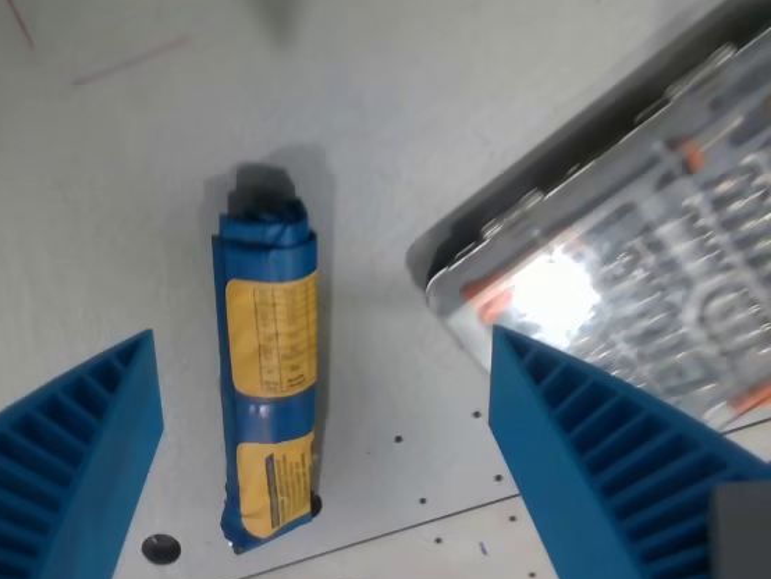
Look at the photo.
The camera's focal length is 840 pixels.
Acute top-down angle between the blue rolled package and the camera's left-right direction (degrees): 87
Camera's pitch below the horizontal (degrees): 66
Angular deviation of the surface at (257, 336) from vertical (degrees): 74
